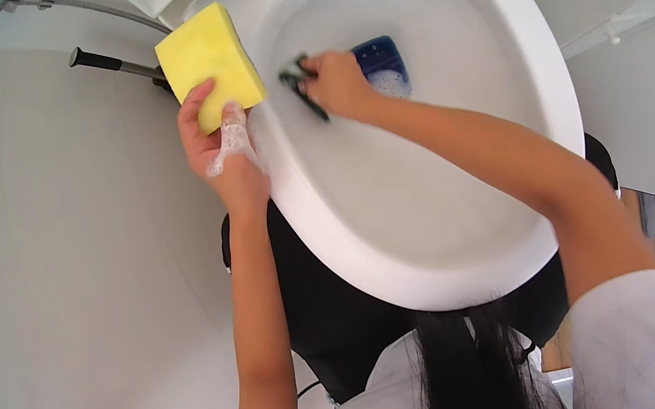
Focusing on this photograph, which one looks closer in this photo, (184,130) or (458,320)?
(184,130)

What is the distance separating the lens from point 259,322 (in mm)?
278

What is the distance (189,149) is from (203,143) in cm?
1.4

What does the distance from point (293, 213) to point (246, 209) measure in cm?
5.3

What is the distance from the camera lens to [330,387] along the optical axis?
39.6cm

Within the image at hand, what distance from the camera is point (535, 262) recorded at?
0.239m

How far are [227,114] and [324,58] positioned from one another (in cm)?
13.3

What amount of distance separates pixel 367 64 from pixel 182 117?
1.076 feet

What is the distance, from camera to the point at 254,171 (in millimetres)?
245

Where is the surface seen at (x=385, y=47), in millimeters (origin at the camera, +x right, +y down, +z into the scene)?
(87, -264, 419)

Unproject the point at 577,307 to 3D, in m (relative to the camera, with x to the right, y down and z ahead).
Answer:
(0.145, 0.059, 0.111)

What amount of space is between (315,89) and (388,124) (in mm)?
100

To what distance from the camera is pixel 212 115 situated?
240 mm

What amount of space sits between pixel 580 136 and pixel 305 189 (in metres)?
0.295

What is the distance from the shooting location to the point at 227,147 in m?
0.225

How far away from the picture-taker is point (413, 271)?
274 millimetres

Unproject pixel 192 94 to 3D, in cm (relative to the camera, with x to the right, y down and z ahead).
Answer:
(-11.6, -9.4, 21.0)

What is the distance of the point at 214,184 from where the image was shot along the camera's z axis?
0.245 meters

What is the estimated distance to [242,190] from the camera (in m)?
0.248
